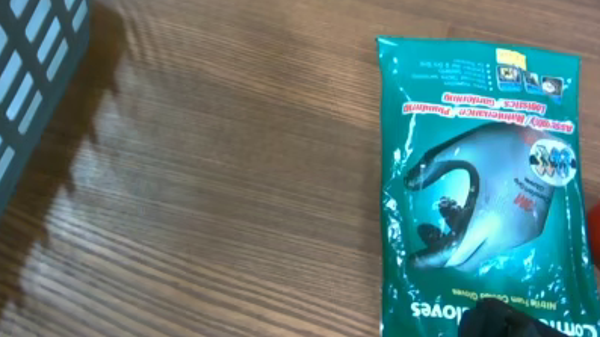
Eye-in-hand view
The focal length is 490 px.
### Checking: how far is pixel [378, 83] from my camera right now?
Its depth is about 360 mm.

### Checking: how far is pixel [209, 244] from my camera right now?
Its depth is about 308 mm.

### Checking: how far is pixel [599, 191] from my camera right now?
Its depth is about 356 mm.

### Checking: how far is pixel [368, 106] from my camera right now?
Its depth is about 353 mm.

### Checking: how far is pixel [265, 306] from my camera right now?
Its depth is about 301 mm.

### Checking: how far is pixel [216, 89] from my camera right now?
Its depth is about 342 mm.

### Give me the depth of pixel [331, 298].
That's 308 mm.

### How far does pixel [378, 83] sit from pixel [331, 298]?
Roughly 154 mm.

